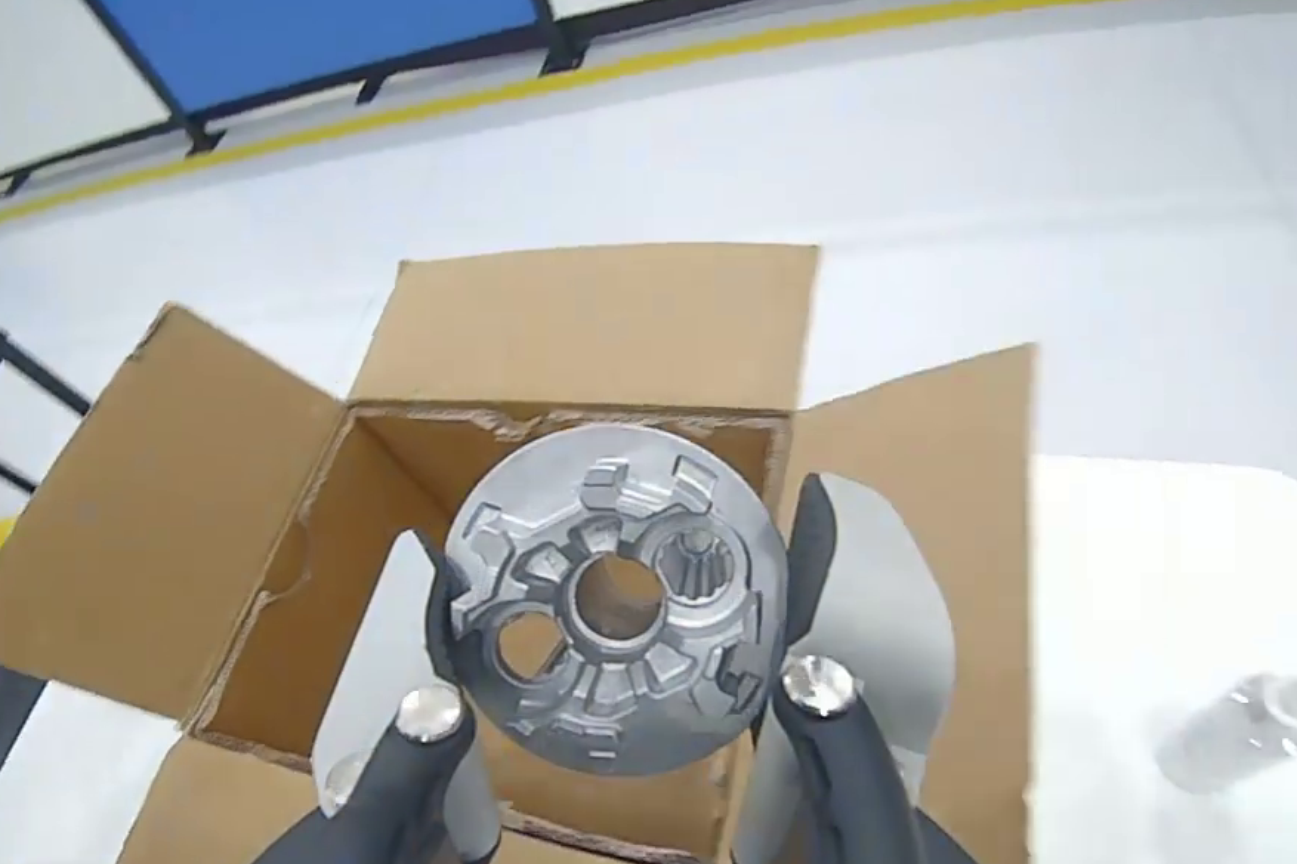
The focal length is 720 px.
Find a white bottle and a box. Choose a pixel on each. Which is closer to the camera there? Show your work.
White bottle: at (1268, 721), depth ≈ 30.3 cm
Box: at (197, 558), depth ≈ 41.0 cm
Depths: 30.3 < 41.0
Closer to the camera: white bottle
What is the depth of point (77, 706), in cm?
62.9
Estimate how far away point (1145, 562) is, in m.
0.44
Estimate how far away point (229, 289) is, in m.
2.00
